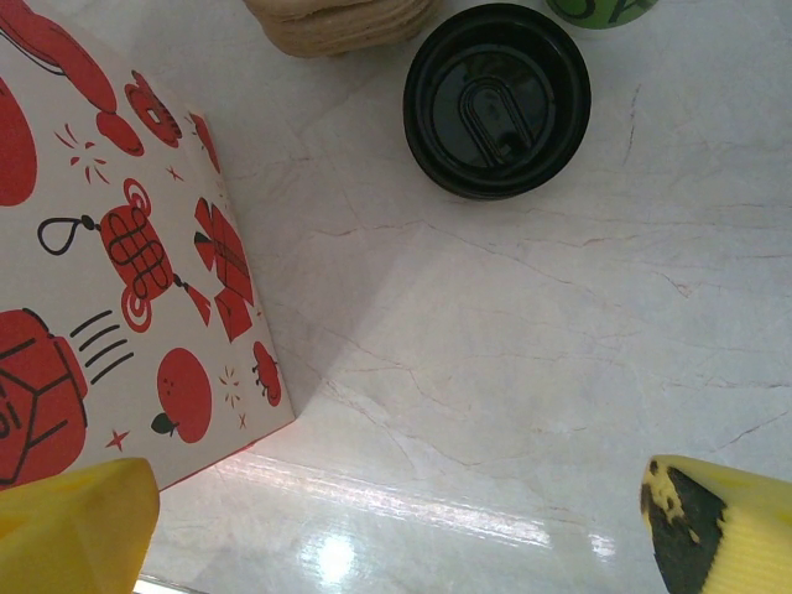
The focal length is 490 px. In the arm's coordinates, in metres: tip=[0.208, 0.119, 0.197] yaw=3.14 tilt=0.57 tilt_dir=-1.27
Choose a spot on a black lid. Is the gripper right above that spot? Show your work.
Black lid: at (499, 89)
Where the gripper would land: (460, 386)
Gap right in the image ~ 0.027 m
Gap up in the image ~ 0.156 m
Image right, in the arm's axes = (cos(yaw), sin(yaw)) = (cos(3.14), sin(3.14)) = (-1.000, 0.002)
Image up, in the arm's axes = (-sin(yaw), cos(yaw)) = (-0.002, -1.000)
Move = gap right * image right + gap up * image up = 0.027 * (-1.000, 0.002) + 0.156 * (-0.002, -1.000) = (-0.027, -0.156) m
Goal = tip + move = (0.208, 0.119) + (-0.027, -0.156) = (0.181, -0.037) m
Distance to move = sqrt((-0.027)**2 + (-0.156)**2) = 0.158 m
Lined up (within 0.02 m)? 0.158 >= 0.02, so no
